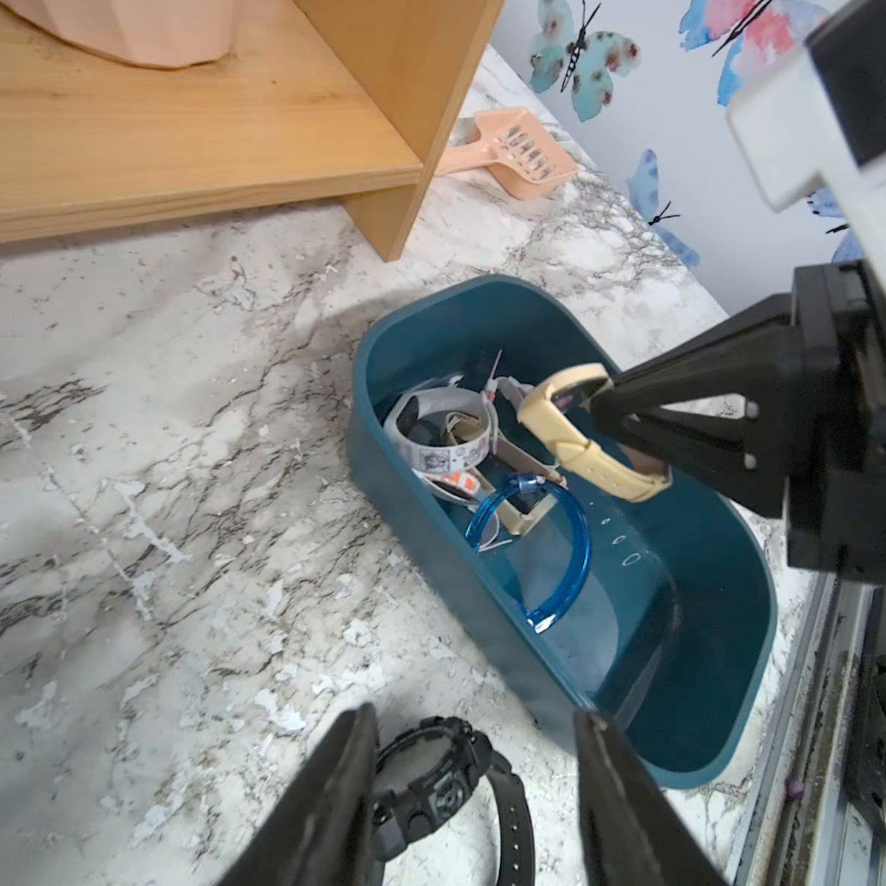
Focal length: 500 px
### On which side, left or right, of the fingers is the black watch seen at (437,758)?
left

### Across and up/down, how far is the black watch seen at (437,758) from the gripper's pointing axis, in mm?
left by 12 and down by 89

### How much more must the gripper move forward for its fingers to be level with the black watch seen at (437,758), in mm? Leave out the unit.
54

